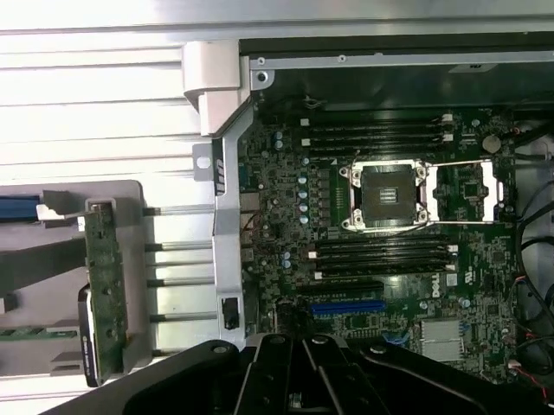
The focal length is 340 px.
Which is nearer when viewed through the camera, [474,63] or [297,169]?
[474,63]

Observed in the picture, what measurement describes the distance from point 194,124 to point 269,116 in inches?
3.37

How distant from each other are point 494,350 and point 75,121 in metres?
0.525

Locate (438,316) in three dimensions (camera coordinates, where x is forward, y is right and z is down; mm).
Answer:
(368, 176, 115)

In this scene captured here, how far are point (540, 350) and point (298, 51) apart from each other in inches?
15.93

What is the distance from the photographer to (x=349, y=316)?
14.41 inches

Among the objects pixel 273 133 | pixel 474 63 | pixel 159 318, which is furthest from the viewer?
pixel 159 318

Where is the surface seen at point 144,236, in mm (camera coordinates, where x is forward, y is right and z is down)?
(376, -145, 28)

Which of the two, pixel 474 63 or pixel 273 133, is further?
pixel 273 133

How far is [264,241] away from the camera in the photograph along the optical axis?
35.7 centimetres

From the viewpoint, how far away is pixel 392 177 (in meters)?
0.359

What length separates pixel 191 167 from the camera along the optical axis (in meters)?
0.375

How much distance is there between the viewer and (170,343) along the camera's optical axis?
381mm

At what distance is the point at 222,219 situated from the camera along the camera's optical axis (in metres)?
0.217

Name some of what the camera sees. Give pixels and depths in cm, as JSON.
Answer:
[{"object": "bare processor socket", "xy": [390, 194], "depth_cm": 36.0}, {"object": "gpu", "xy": [104, 285], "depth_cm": 31.3}, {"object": "motherboard", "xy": [406, 285], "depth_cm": 36.6}]

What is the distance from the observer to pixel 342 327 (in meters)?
0.366

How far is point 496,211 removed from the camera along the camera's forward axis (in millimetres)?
320

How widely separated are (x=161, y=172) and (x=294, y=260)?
0.175 metres
